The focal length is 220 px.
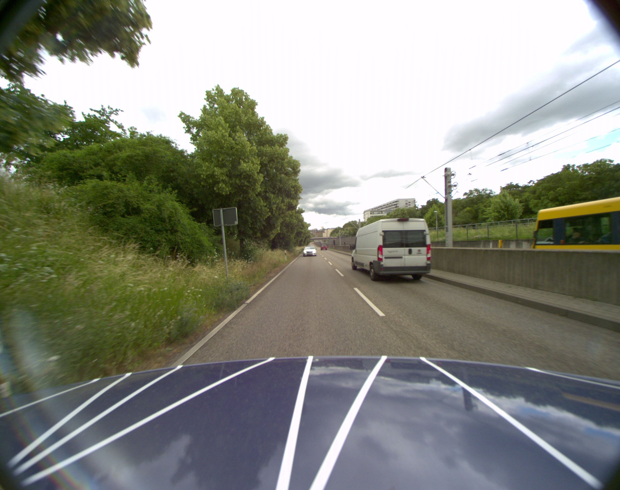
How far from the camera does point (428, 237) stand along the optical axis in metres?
6.60

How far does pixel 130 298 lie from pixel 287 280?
22.5 feet

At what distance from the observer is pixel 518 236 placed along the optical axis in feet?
52.6

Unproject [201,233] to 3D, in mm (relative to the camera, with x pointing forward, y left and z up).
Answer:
(9836, 4962, 627)

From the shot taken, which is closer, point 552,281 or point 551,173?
point 552,281

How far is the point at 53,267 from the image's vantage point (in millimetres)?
4408

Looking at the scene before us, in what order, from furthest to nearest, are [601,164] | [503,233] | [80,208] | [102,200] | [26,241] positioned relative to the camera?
[601,164] > [503,233] > [102,200] > [80,208] > [26,241]

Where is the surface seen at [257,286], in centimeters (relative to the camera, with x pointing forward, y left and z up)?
(915, 228, -163)

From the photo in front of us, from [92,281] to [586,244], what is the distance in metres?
15.9

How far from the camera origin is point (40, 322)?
2889 mm

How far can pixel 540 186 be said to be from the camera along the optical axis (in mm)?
41073

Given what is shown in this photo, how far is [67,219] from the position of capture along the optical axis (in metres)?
6.49

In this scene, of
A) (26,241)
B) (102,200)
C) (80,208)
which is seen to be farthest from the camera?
(102,200)

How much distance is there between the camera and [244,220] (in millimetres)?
12941

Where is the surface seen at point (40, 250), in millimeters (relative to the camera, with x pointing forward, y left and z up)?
(4878, 6057, -79)

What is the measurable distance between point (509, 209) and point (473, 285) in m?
26.7

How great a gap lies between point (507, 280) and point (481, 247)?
50.2ft

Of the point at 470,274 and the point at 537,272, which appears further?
the point at 470,274

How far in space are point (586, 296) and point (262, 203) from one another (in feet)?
40.7

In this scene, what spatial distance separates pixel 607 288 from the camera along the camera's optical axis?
4.33 m

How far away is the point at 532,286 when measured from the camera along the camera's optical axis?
5.81 metres

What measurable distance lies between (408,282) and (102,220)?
10803 mm

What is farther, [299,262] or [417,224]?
[299,262]
